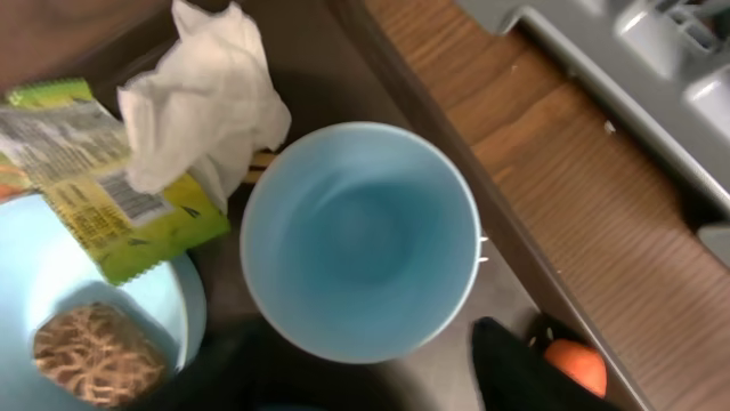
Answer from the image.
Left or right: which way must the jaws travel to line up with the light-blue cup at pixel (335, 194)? Left.
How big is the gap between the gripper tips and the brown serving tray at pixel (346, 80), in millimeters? 156 millimeters.
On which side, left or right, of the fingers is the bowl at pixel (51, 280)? Left.
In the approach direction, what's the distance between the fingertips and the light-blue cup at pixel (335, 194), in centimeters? 7.1 centimeters.
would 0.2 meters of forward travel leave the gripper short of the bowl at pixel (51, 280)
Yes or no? No.
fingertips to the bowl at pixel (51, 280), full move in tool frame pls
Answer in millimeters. Left: 164 millimeters; down: 46 millimeters; forward: 83 millimeters.
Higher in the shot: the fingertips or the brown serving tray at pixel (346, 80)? The brown serving tray at pixel (346, 80).
